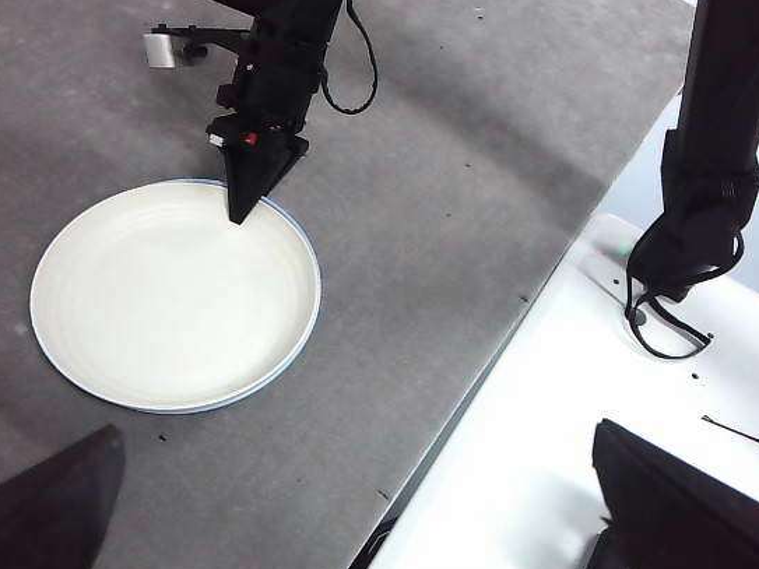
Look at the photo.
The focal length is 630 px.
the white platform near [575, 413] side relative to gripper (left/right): right
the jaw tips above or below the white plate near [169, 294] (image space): below
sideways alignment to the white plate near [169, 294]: left by 15.2cm
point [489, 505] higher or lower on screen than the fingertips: lower
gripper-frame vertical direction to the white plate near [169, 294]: down
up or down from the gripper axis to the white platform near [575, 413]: down
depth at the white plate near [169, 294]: 50.1cm
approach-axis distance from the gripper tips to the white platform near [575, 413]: 33.7cm
